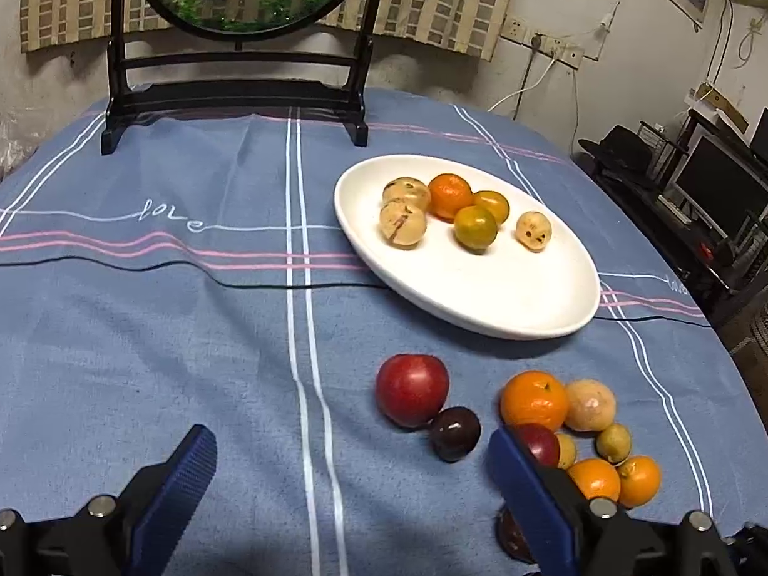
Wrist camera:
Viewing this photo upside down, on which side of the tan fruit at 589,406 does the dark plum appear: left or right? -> right
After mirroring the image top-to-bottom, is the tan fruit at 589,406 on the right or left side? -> right
